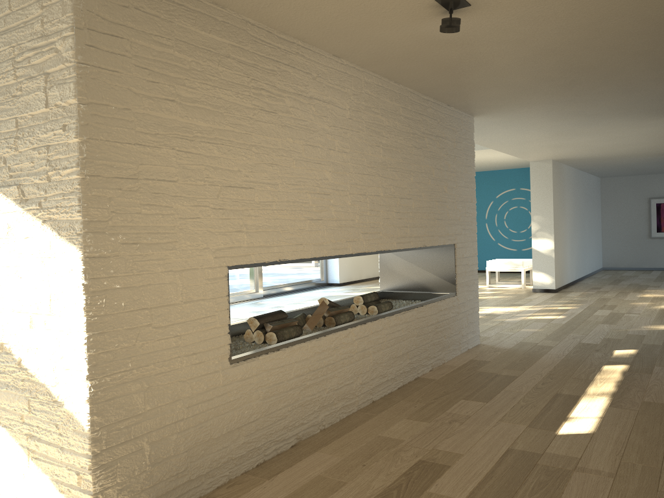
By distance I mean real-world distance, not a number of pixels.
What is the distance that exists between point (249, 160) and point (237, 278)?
20.3 feet

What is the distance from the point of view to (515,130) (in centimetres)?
572

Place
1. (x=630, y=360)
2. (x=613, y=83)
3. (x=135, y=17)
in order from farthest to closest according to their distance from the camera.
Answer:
1. (x=630, y=360)
2. (x=613, y=83)
3. (x=135, y=17)

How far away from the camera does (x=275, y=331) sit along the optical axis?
10.0 ft

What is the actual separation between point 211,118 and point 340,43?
0.93 m

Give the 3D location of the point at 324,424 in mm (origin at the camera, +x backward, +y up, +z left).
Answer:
(-2937, -934, 38)

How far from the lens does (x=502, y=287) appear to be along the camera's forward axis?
30.8ft

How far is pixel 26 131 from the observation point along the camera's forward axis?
1979 mm

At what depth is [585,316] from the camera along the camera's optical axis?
621 cm

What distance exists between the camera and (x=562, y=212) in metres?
8.92

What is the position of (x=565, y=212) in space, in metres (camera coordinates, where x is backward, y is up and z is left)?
(-9.08, 0.46, -3.68)

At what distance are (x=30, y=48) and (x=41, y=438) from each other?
1333 millimetres

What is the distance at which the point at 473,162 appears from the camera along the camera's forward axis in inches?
193

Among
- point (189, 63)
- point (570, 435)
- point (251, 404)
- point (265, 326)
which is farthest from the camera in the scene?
point (265, 326)

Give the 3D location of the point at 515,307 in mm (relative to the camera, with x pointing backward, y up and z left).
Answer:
(-7117, -810, -2275)

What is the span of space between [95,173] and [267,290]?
24.2ft

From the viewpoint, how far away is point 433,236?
417 centimetres

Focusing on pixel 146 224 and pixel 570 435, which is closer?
pixel 146 224

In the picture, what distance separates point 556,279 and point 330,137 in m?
6.49

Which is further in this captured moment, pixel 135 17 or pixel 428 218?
pixel 428 218

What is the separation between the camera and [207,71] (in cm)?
229

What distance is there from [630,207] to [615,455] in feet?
35.2

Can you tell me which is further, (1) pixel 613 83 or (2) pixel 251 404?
(1) pixel 613 83
